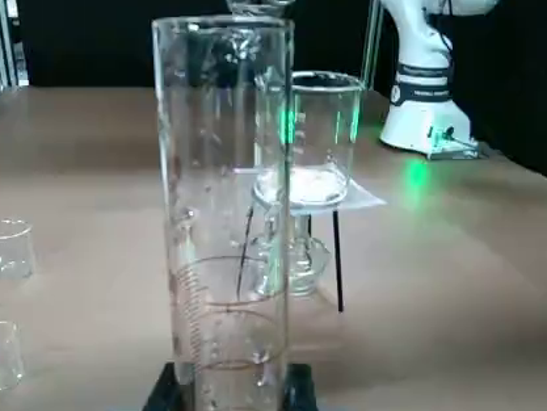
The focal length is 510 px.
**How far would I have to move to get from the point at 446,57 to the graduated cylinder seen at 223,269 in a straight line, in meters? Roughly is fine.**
about 1.08 meters

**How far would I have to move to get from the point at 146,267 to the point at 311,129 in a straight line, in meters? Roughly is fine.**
about 0.28 meters

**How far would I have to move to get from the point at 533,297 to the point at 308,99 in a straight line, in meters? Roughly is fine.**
about 0.38 meters

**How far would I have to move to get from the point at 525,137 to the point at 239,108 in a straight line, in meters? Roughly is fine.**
about 1.14 meters

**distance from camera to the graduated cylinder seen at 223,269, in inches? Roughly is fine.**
about 5 inches

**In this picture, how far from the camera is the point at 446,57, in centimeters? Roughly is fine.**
about 108 centimeters

